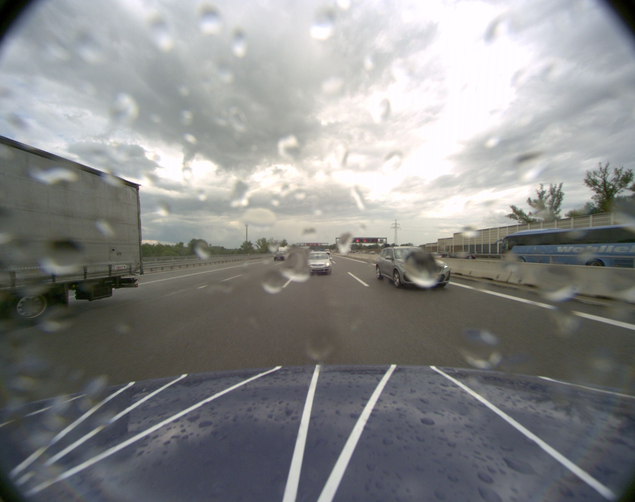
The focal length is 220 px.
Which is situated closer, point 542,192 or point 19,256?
point 19,256

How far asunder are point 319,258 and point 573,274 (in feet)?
42.5

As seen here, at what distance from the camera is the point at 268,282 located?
11.7 meters

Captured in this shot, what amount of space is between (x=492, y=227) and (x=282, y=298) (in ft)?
165

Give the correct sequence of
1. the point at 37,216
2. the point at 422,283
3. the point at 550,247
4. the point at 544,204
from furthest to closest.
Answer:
the point at 544,204 → the point at 550,247 → the point at 422,283 → the point at 37,216

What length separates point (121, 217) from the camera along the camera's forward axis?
7.14 metres

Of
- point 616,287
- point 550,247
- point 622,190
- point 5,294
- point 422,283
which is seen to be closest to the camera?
point 5,294

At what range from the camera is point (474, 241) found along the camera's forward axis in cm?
4864

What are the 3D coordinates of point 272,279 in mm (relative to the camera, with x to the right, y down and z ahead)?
(-2690, 1515, 13021)

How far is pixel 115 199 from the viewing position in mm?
6963

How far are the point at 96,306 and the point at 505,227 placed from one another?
53188 mm

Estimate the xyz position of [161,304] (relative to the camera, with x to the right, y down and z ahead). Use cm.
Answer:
(-524, 168, 744)

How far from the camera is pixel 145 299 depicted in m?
8.21

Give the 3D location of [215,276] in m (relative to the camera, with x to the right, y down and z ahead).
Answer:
(-7.03, 1.60, 15.27)

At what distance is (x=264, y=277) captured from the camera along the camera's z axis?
558 inches

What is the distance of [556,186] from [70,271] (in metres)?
78.1

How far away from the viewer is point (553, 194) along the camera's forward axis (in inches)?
2034

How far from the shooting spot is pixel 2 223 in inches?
174

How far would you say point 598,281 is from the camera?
19.5ft

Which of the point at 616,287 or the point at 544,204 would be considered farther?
the point at 544,204

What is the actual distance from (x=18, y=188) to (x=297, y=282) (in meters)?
9.36

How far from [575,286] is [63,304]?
13845 millimetres
